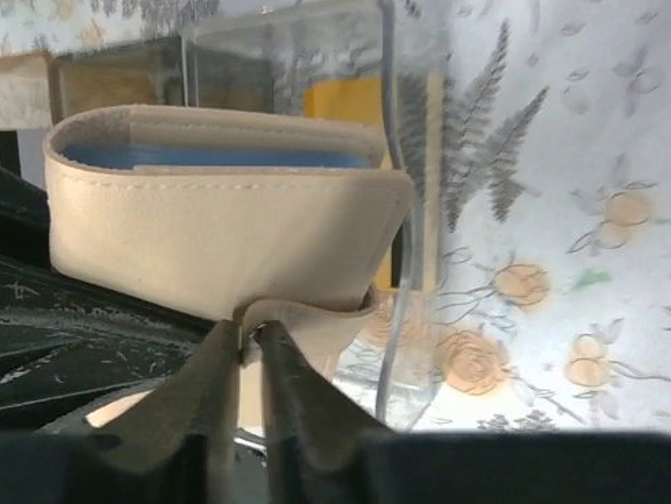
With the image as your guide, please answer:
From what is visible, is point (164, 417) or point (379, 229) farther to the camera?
point (379, 229)

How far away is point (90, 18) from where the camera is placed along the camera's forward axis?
32.0 centimetres

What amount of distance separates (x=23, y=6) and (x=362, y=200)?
1.081 ft

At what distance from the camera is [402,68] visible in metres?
0.241

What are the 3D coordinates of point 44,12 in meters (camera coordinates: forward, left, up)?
(0.338, 0.177, 0.146)

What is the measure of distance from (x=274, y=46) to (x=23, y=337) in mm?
170

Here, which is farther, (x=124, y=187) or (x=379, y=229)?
(x=379, y=229)

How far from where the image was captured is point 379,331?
26.7 cm

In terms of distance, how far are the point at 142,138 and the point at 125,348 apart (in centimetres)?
5.3

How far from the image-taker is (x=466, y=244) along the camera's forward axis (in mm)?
243

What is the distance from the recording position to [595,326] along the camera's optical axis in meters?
0.226

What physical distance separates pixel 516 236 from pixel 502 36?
73mm

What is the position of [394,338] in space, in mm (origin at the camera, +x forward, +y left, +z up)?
(257, -24, -37)

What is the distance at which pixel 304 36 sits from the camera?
23.8 centimetres

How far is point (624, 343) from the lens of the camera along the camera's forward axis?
0.222 meters

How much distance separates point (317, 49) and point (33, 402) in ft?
0.603

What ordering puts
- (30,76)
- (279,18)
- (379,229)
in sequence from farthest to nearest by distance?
1. (30,76)
2. (279,18)
3. (379,229)

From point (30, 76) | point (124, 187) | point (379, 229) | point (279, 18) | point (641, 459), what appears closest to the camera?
point (641, 459)

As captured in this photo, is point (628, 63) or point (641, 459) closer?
point (641, 459)

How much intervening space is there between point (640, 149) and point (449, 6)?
84mm

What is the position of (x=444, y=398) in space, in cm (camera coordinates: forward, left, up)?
(25.9, -4.5, -6.2)

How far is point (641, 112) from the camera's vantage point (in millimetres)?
207

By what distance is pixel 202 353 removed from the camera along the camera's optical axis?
0.391 feet
